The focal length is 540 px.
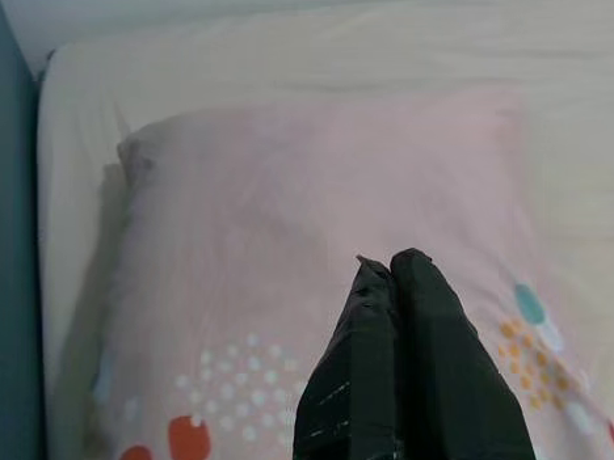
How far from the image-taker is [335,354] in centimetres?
7.7

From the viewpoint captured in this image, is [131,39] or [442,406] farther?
[131,39]

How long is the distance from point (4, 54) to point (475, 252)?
0.576 metres

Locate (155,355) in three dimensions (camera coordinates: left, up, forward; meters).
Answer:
(0.083, -0.069, 0.302)

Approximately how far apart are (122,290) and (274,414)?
14.5 centimetres

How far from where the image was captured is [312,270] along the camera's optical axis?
32.4 cm

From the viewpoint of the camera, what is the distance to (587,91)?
770mm

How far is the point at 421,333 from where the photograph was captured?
7.5 cm

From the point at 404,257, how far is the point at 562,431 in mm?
265

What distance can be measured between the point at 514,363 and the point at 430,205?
11.9 centimetres

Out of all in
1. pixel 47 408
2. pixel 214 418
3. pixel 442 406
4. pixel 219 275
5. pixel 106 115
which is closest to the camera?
pixel 442 406

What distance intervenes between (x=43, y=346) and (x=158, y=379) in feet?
0.774

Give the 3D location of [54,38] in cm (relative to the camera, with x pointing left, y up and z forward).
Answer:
(34.9, 26.5, 76.4)

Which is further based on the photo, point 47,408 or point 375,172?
point 47,408

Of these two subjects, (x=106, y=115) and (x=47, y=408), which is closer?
(x=47, y=408)

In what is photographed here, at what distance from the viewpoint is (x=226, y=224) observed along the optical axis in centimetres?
36.3

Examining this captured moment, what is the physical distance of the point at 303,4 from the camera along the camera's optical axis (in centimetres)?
84.9

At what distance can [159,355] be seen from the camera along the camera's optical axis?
0.301 meters

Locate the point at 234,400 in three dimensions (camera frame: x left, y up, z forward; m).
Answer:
(0.036, -0.086, 0.276)

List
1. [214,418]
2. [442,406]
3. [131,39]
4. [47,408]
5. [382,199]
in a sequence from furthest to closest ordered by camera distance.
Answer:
[131,39] → [47,408] → [382,199] → [214,418] → [442,406]

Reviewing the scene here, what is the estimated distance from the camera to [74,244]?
1.727 ft

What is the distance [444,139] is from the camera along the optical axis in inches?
16.94

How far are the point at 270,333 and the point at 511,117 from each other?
0.365 metres
